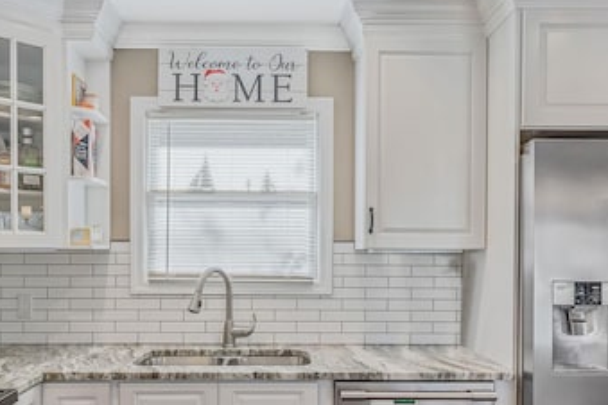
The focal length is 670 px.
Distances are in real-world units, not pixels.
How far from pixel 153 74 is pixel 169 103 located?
0.16 meters

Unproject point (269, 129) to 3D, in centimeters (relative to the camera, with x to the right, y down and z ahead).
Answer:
(-17, -34, 326)

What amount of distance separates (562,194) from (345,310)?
1.18 metres

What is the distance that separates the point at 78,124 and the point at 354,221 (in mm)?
1333

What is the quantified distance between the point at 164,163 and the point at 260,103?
1.79 feet

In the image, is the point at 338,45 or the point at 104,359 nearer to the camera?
the point at 104,359

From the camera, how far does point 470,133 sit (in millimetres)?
2910

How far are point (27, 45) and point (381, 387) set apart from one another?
1963 mm

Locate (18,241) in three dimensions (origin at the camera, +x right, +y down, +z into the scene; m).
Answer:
(-1.15, 0.16, 2.65)

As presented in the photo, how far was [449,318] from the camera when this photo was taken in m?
3.18

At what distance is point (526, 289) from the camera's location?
8.06 ft

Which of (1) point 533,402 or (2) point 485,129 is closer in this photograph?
(1) point 533,402

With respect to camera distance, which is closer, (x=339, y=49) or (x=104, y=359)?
(x=104, y=359)

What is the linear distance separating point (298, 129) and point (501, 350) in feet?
4.53

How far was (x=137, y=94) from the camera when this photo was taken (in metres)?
3.19

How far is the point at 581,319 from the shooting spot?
7.86ft

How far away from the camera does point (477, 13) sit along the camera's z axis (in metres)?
2.92

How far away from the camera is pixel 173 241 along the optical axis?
3.19m

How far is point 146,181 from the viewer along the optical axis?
125 inches

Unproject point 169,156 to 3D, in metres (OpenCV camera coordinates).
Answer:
(-0.65, -0.22, 3.22)

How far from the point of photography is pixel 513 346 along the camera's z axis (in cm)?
253
